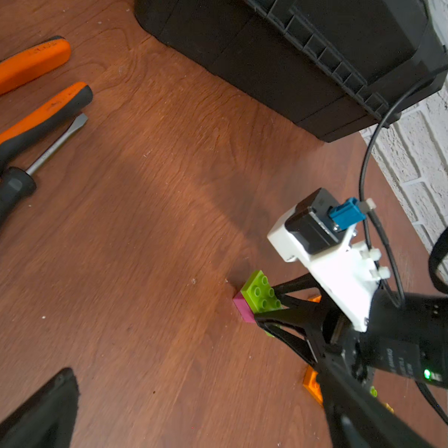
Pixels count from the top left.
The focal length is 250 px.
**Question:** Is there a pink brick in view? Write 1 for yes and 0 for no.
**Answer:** 1

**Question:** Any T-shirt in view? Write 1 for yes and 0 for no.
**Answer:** 0

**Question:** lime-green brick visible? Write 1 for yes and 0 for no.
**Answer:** 1

